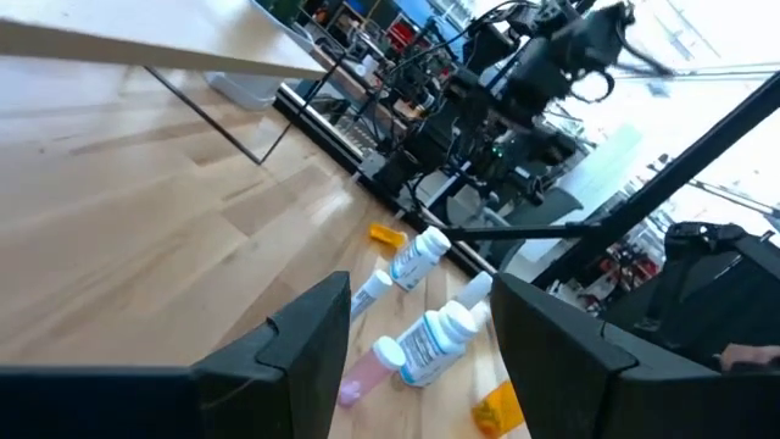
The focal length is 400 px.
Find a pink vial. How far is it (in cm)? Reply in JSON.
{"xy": [383, 360], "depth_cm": 28.7}
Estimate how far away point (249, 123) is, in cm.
59.0
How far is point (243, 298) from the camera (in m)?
0.319
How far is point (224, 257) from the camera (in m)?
0.340
